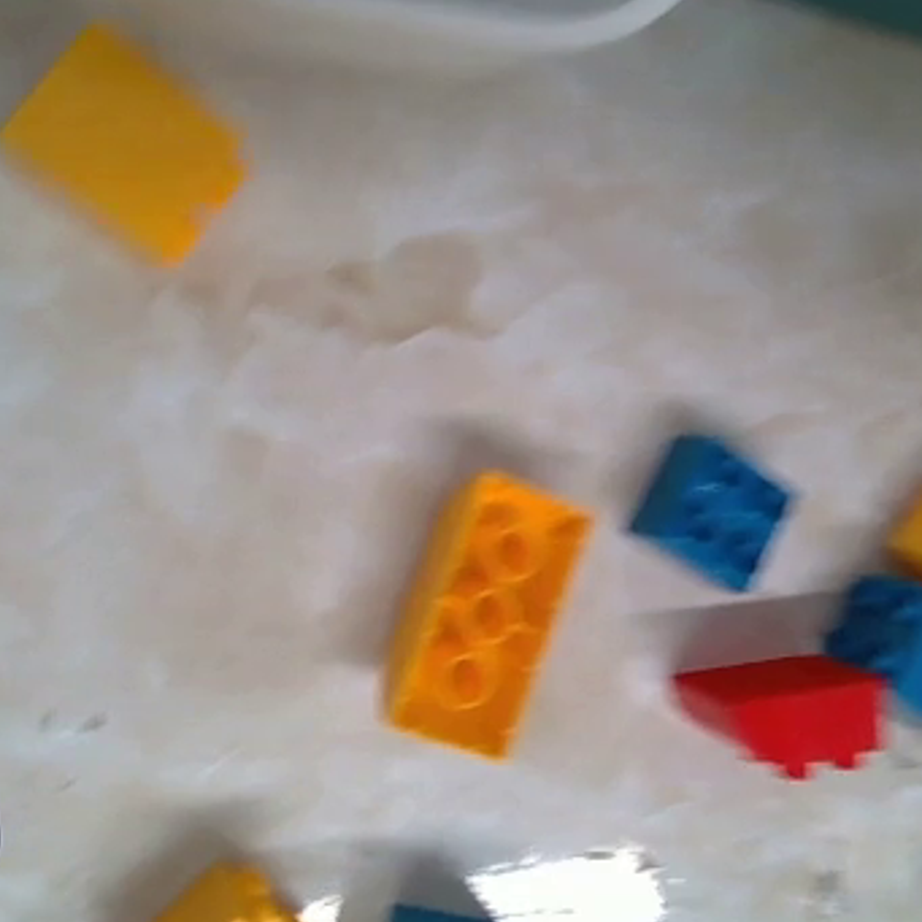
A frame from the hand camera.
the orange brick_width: 3.6 cm
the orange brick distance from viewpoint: 25.8 cm
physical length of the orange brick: 6.4 cm
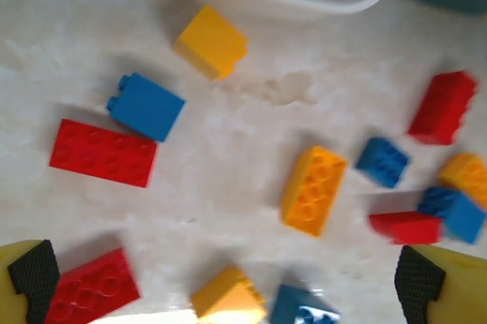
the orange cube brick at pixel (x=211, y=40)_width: 4.1 cm
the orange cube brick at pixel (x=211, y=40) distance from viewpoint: 24.8 cm
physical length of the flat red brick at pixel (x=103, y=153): 6.3 cm
